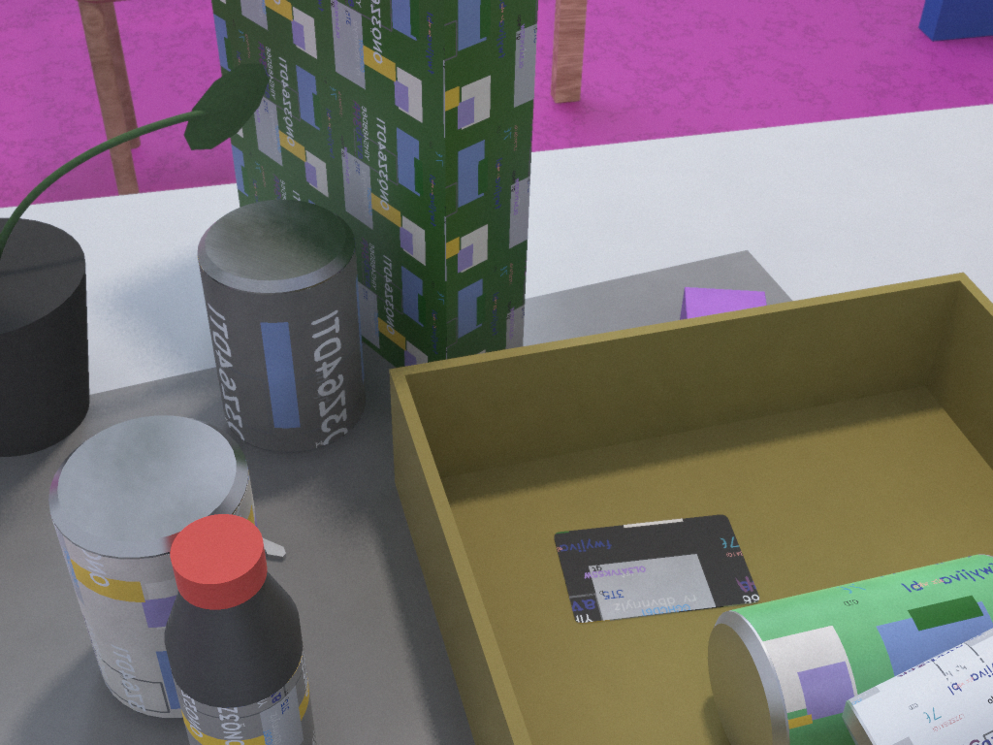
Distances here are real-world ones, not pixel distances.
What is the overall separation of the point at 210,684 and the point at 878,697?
8.94 inches

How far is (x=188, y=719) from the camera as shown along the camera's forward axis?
44.6cm

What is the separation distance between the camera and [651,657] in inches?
21.42

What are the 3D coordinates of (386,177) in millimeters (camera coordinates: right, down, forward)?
(-54, -95, 607)

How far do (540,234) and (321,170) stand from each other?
182mm

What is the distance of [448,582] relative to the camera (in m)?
0.51

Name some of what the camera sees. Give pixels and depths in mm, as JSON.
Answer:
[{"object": "can", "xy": [284, 323], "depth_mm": 577}, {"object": "card", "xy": [654, 568], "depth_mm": 580}]

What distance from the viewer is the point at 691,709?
1.721 feet

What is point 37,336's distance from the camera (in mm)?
581

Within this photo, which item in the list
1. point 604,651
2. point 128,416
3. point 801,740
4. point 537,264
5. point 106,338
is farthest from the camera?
point 537,264

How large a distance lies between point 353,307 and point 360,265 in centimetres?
6.8

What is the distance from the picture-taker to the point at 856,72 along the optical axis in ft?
7.74

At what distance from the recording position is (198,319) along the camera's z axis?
71.8cm

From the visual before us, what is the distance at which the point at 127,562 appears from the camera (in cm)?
44.9

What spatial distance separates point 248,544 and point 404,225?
244 mm

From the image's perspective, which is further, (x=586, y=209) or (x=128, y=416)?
(x=586, y=209)

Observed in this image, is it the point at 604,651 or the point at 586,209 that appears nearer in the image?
the point at 604,651

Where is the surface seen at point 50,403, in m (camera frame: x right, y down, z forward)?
(-0.220, 0.015, 0.617)
